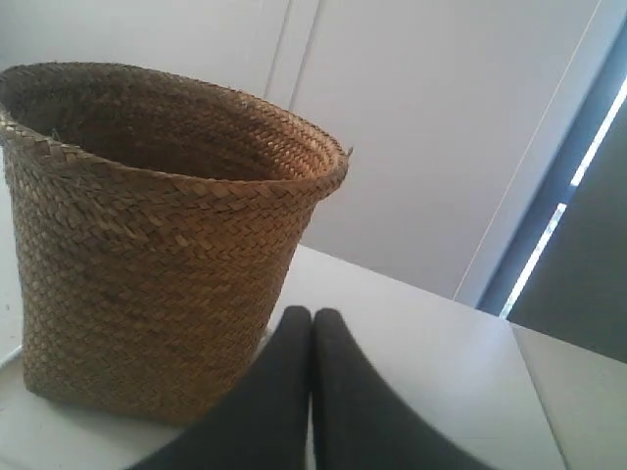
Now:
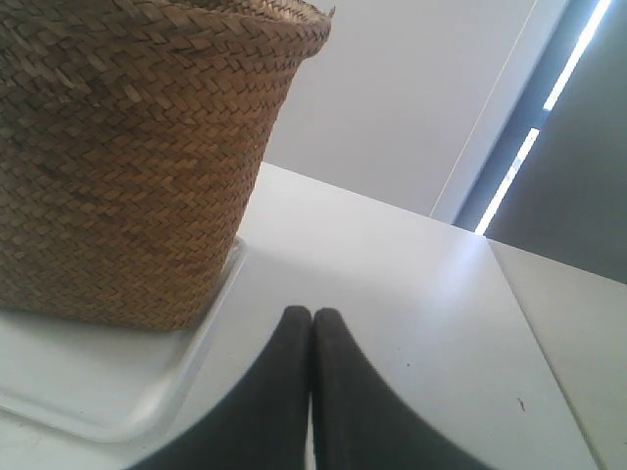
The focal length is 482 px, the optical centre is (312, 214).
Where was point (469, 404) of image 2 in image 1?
out of view
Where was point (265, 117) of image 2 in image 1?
[291, 243]
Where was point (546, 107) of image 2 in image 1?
[573, 182]
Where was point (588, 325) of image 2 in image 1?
[610, 421]
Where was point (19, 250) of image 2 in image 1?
[78, 357]
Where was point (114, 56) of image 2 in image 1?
[169, 216]
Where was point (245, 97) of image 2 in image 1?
[273, 234]
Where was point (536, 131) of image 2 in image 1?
[564, 207]
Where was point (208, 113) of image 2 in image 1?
[241, 249]
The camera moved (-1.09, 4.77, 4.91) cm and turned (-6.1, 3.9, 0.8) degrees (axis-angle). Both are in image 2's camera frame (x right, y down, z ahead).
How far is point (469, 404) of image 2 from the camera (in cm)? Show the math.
Same point in image 1: out of view, so can't triangulate
Estimated depth ≈ 40.8 cm
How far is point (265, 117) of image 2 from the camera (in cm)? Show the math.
Same point in image 1: (291, 243)
Lens distortion: small
Corrected for the turn = (291, 243) rotated by (6.1, -3.9, -0.8) degrees = (258, 192)
Disparity in y = 192 - 117 = 75 px
Pixels from centre = 192 - 214 = -22 px
Depth = (focal length · move down - pixels from centre · move ahead) / disparity = (482 · 4.77 - (-22) · 4.91) / 75 = (2299.14 - (-108.02)) / 75 = 2407.16 / 75 = 32.1 cm
